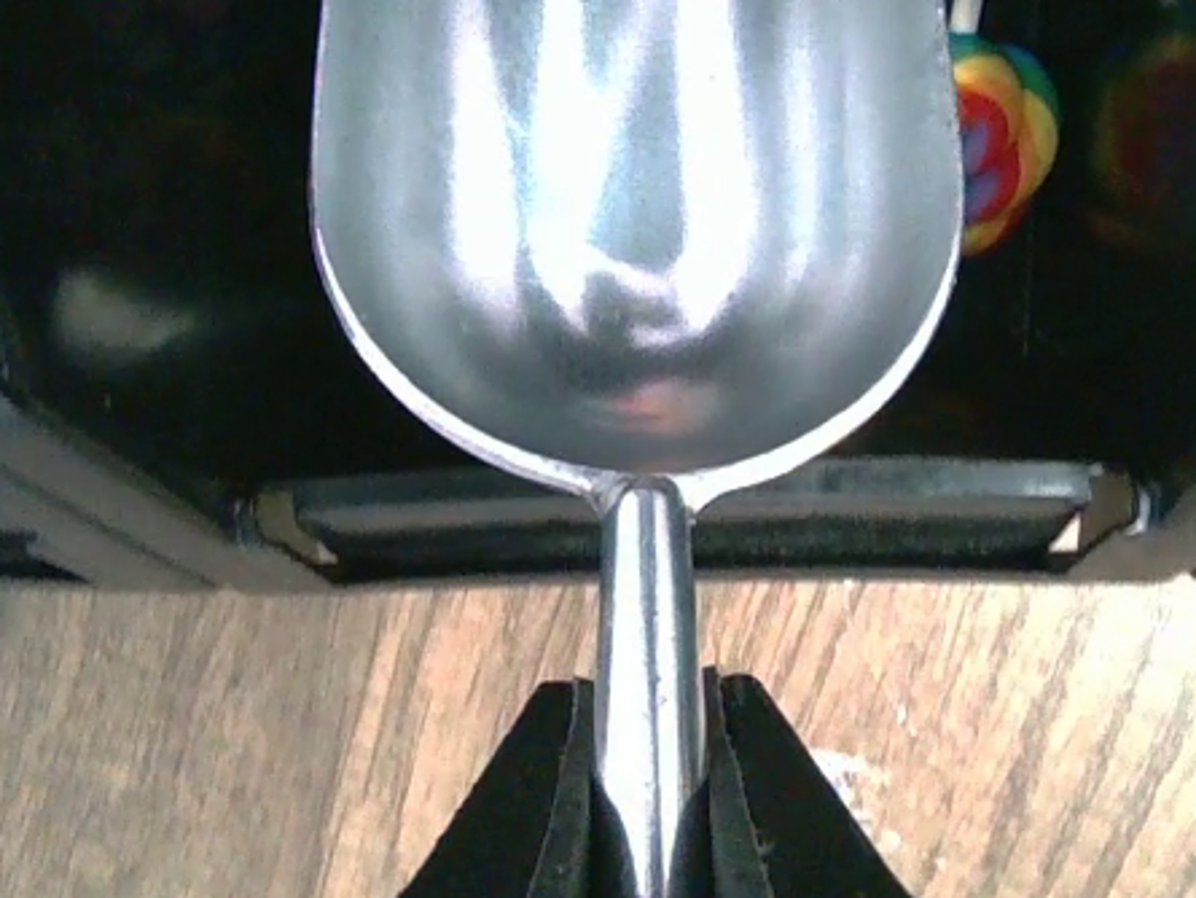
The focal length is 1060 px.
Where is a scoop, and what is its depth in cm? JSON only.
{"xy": [638, 159], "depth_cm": 10.7}
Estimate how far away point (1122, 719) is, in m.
0.167
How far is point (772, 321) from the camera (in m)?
0.100
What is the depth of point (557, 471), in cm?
8.4
